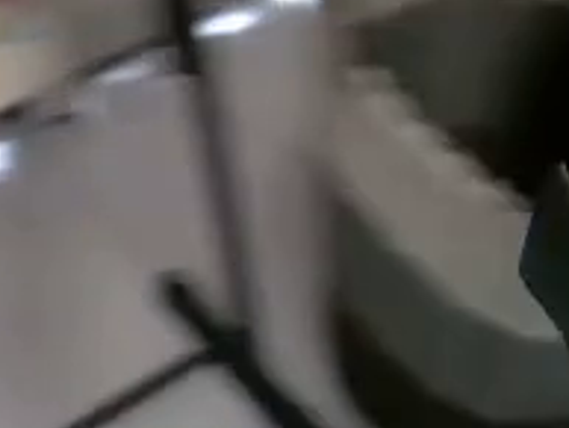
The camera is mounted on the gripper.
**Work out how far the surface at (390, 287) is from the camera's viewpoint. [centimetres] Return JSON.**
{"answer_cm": 80.5}

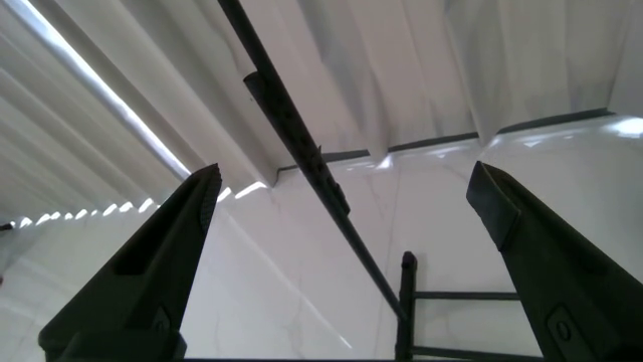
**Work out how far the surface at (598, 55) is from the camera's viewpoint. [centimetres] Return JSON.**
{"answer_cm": 94.4}

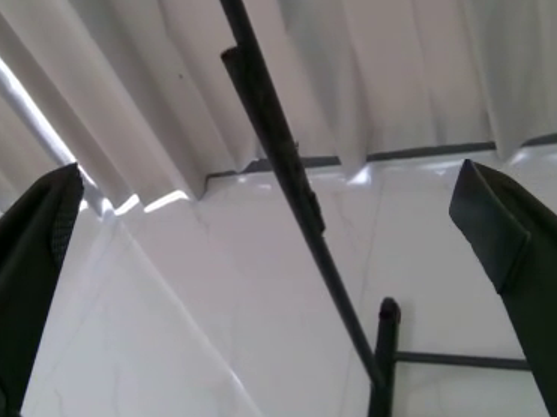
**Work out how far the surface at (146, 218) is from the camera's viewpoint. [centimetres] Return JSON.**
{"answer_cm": 164.6}

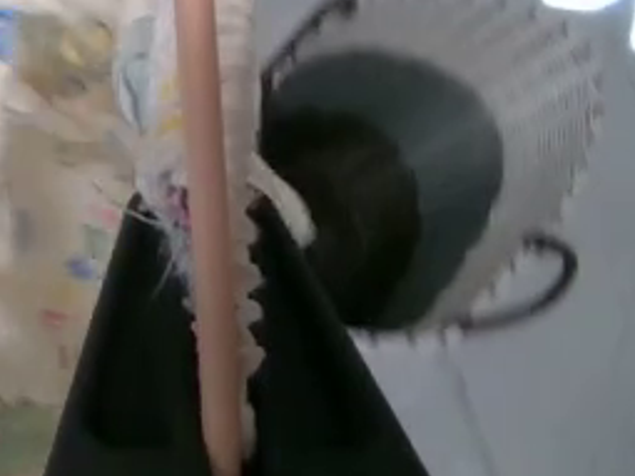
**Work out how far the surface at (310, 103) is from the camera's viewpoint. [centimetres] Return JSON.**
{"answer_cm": 111.0}

